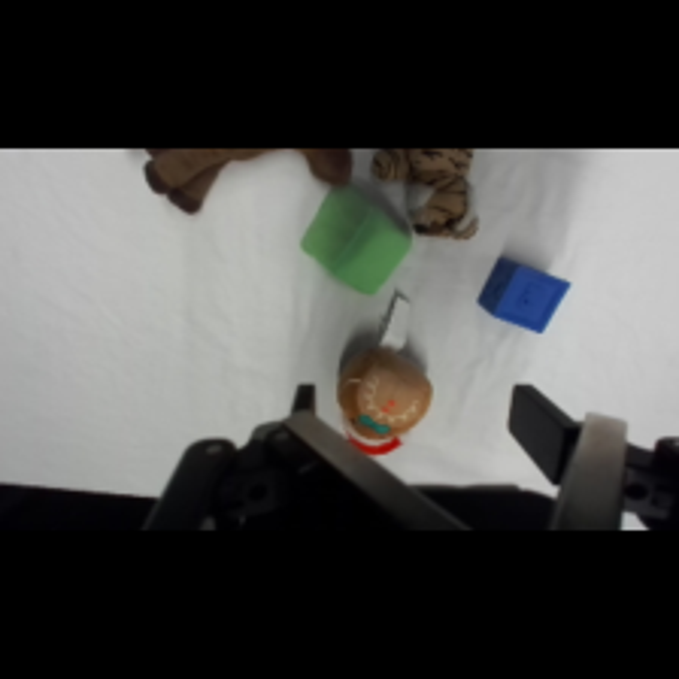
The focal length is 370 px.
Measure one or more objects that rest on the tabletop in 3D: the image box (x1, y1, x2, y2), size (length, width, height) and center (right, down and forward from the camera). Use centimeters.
blue block: [479, 258, 570, 333], [6.2, 5.4, 5.4], [18.2, -4.8, 37.7] cm
green block: [303, 185, 412, 294], [9.7, 7.7, 4.5], [1.8, -9.8, 37.3] cm
brown plush toy: [336, 349, 433, 443], [9.3, 8.9, 8.1], [4.4, 5.1, 40.7] cm

